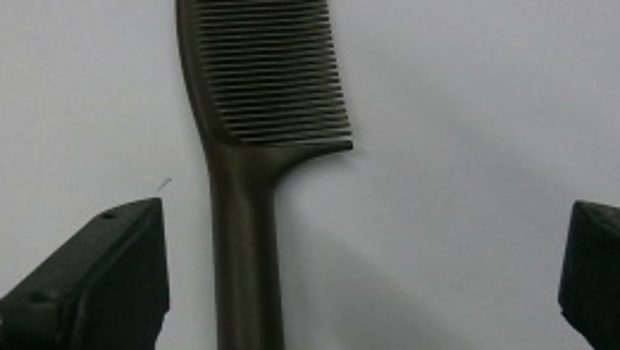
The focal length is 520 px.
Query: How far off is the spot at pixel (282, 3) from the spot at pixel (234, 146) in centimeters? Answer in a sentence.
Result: The distance separating the spot at pixel (234, 146) and the spot at pixel (282, 3) is roughly 5.4 cm.
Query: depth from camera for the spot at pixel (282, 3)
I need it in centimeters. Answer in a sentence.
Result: The distance from the camera to the spot at pixel (282, 3) is 18.0 cm.
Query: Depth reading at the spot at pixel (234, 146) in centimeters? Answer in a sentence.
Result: The spot at pixel (234, 146) lies at roughly 16.4 cm from the camera.
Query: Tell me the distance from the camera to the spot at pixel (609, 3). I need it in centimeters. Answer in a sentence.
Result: In camera coordinates, the spot at pixel (609, 3) has a depth of 17.7 cm.
